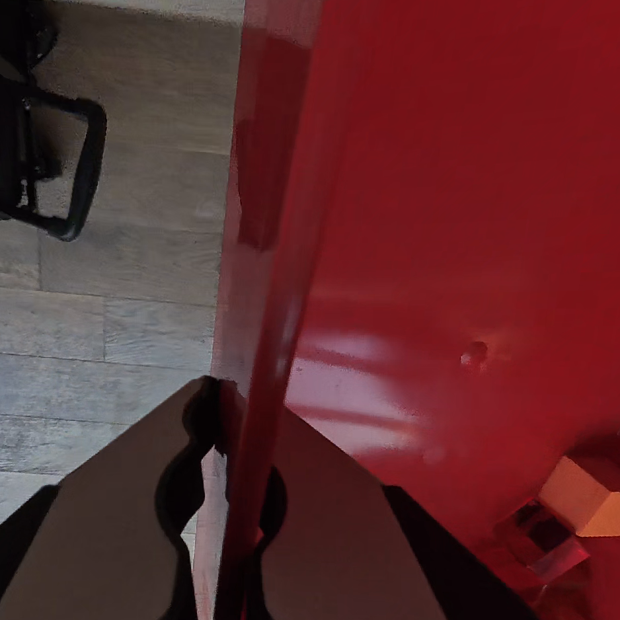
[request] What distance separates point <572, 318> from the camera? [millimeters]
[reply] 208 millimeters
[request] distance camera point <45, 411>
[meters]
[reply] 1.276 meters
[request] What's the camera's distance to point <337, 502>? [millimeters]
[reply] 88 millimeters
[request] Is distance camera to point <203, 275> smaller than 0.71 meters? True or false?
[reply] false
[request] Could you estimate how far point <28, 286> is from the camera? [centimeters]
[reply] 122.6 centimeters
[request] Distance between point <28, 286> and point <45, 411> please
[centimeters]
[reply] 31.9 centimeters
